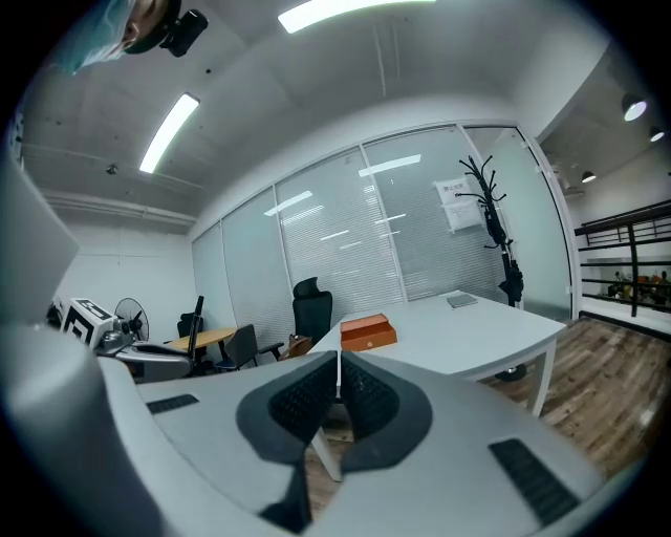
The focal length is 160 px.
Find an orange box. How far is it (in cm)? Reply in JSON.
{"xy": [375, 336], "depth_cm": 62.0}
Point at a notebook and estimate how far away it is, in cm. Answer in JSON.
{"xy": [457, 301], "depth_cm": 85.2}
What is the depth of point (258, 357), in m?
1.879
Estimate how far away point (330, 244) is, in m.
1.538
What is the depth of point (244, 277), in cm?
191.3
